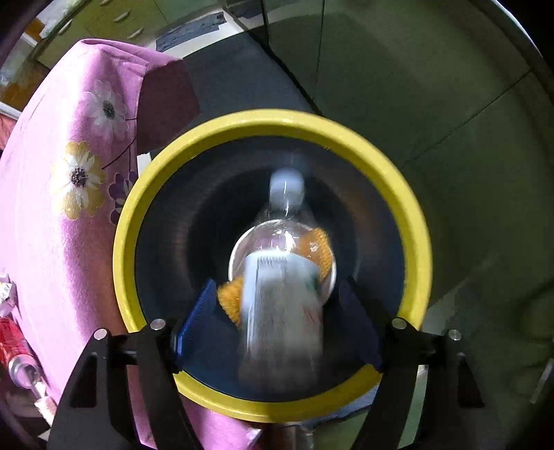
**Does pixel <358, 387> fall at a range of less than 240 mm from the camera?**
yes

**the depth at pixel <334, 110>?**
624 mm

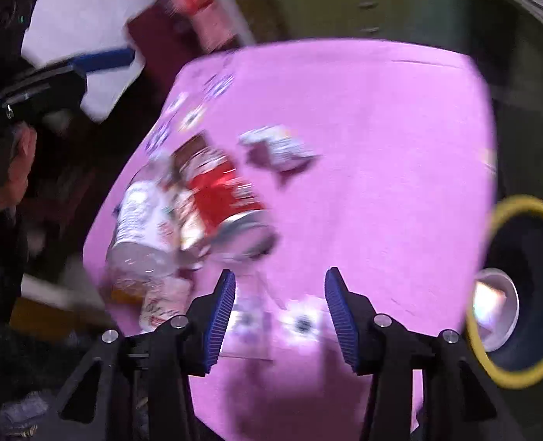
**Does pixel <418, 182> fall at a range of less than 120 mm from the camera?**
no

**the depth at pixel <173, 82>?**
1157 mm

